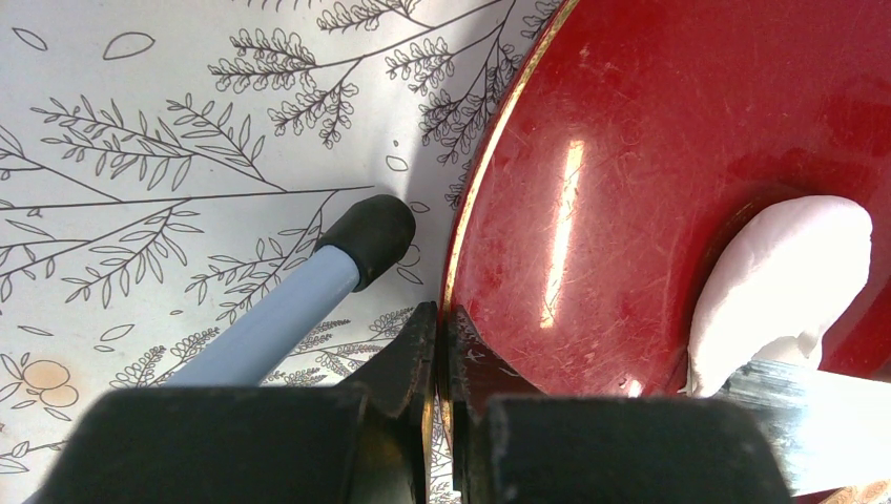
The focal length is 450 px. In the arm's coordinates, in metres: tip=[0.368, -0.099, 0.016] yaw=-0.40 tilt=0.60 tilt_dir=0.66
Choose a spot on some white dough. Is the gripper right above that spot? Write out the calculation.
White dough: at (787, 280)
Where the gripper would land: (437, 308)
Error right in the image: about 0.141 m
Error up in the image: about -0.001 m
Image right, in the arm's axes = (cos(yaw), sin(yaw)) = (cos(-0.40), sin(-0.40)) = (0.921, -0.389)
Image up, in the arm's axes = (-sin(yaw), cos(yaw)) = (0.389, 0.921)
Move = error right * image right + error up * image up = 0.141 * (0.921, -0.389) + (-0.001) * (0.389, 0.921) = (0.129, -0.056) m
Target = tip + move = (0.368, -0.099) + (0.129, -0.056) = (0.497, -0.155) m
Distance to move = sqrt(0.129^2 + (-0.056)^2) = 0.141 m
Lined up (within 0.02 m)? 0.141 >= 0.02, so no
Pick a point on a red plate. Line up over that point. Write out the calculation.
Red plate: at (697, 110)
Where the gripper would land: (437, 308)
Error right in the image: about 0.091 m
Error up in the image: about 0.063 m
Image right, in the arm's axes = (cos(yaw), sin(yaw)) = (cos(-0.40), sin(-0.40)) = (0.921, -0.389)
Image up, in the arm's axes = (-sin(yaw), cos(yaw)) = (0.389, 0.921)
Move = error right * image right + error up * image up = 0.091 * (0.921, -0.389) + 0.063 * (0.389, 0.921) = (0.108, 0.023) m
Target = tip + move = (0.368, -0.099) + (0.108, 0.023) = (0.476, -0.076) m
Distance to move = sqrt(0.108^2 + 0.023^2) = 0.110 m
Already lined up (within 0.02 m)? 0.110 >= 0.02, so no
